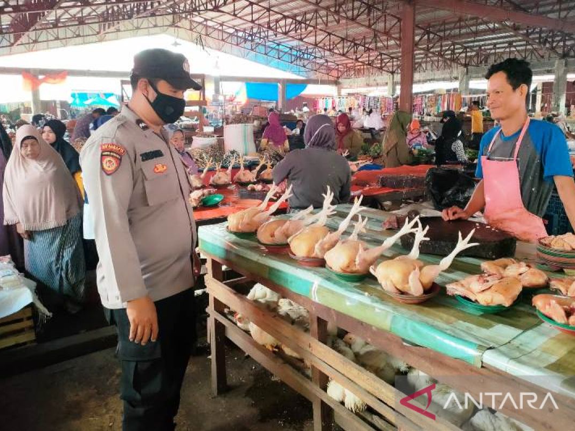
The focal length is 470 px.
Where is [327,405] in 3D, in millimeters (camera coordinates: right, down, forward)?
(174, 816, 2013)

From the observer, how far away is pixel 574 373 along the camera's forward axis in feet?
3.60

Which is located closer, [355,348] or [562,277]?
[562,277]

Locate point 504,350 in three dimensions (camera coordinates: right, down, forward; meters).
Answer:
(0.56, 0.35, 1.20)

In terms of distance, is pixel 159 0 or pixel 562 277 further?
pixel 159 0

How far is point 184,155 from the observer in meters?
5.59

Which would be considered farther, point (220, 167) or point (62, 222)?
point (220, 167)

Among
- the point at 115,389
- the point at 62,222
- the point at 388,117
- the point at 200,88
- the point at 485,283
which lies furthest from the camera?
the point at 388,117

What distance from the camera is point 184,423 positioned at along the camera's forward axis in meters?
2.65

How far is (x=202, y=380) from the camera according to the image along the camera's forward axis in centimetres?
308

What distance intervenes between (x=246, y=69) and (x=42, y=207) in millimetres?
19823

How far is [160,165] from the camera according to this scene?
1813 millimetres

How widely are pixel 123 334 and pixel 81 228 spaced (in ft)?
8.92

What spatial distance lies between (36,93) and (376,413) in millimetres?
18525

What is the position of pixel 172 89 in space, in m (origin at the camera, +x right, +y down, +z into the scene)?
(-0.45, -0.49, 1.84)

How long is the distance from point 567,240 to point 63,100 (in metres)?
19.0

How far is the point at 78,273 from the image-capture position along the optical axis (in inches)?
163

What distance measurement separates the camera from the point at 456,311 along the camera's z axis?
1.43m

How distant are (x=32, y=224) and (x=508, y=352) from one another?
3910mm

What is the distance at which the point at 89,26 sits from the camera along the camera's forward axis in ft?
59.7

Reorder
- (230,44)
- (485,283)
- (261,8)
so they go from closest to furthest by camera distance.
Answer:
(485,283) → (261,8) → (230,44)

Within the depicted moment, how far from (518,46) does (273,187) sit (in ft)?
63.4

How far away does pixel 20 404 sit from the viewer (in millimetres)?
2926
